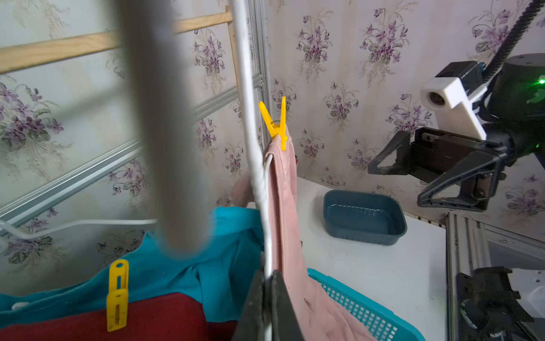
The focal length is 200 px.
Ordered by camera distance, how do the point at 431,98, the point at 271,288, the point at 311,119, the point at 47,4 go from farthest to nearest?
the point at 311,119, the point at 47,4, the point at 431,98, the point at 271,288

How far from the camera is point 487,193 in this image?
21.7 cm

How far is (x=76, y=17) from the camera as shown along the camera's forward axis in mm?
356

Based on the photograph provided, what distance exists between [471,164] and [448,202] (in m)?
0.04

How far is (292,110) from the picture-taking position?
0.85 metres

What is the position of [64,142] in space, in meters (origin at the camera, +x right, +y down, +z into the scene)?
(-0.409, -0.052, 0.384)

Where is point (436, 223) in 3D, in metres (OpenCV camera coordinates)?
(0.565, 0.171, 0.706)

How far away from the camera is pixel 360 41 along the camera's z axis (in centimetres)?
59.7

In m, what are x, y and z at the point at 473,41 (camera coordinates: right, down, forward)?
(0.478, -0.286, 0.480)

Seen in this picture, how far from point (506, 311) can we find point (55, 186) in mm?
881

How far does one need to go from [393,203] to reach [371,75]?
402mm

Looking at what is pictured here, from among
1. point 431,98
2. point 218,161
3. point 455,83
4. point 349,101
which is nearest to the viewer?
point 455,83

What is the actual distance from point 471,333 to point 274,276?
655 millimetres

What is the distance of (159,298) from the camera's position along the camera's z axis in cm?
20.7

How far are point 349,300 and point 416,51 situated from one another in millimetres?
619

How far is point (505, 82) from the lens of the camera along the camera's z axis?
0.694 feet

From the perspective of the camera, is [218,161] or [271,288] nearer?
[271,288]

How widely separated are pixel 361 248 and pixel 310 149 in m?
0.42

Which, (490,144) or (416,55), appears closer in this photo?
(490,144)

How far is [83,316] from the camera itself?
0.17 meters

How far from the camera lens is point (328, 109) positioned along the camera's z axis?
75.9 cm

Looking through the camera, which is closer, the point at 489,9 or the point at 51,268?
the point at 51,268

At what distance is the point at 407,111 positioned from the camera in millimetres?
627
